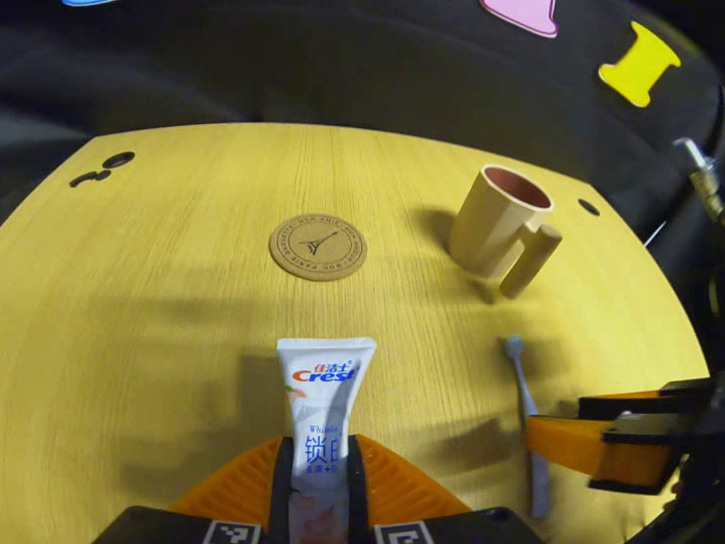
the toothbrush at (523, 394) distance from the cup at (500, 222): 16.6 centimeters
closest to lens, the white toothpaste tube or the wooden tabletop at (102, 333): the white toothpaste tube
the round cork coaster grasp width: 9.2 centimeters
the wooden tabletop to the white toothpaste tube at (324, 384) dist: 18.9 centimeters
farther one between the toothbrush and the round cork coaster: the round cork coaster
